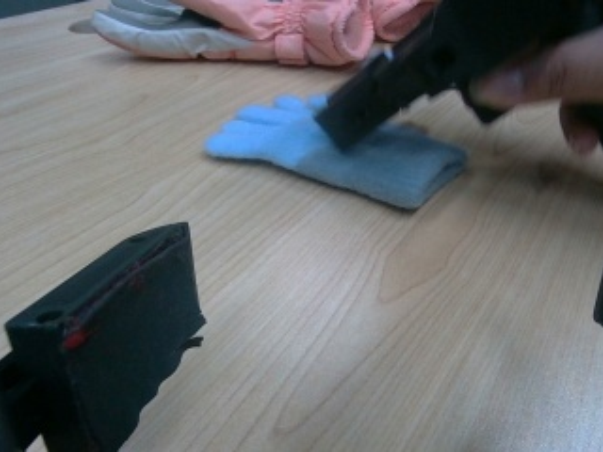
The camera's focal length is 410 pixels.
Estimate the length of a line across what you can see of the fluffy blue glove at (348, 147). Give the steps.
Physical span ≈ 12.8 cm
Edges: (236, 117), (453, 176)
Span in pixels = √((453 − 236)² + (176 − 117)²) = 225 px
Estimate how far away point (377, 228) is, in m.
0.186
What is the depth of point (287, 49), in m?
0.302
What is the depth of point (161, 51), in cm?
31.1
